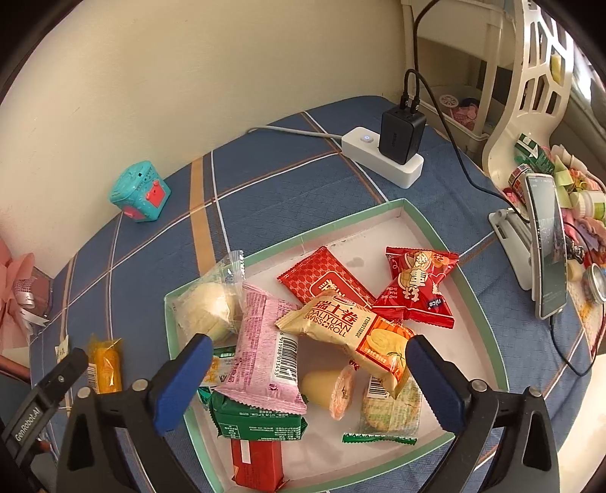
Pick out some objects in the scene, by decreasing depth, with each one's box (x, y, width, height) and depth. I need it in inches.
teal box: [109, 161, 62, 61]; 11.1 in
white power strip: [342, 127, 82, 61]; 11.1 in
red candy package: [277, 246, 98, 63]; 9.1 in
black charger: [378, 93, 48, 72]; 8.1 in
green snack package: [198, 345, 38, 62]; 7.0 in
red candy package: [372, 247, 87, 81]; 6.8 in
shallow green box: [165, 199, 344, 294]; 6.5 in
green snack package: [342, 376, 80, 69]; 6.0 in
jelly cup: [300, 364, 55, 57]; 6.0 in
gold snack package: [276, 290, 138, 109]; 5.8 in
green snack package: [209, 392, 98, 49]; 5.8 in
pink snack package: [215, 283, 92, 131]; 5.7 in

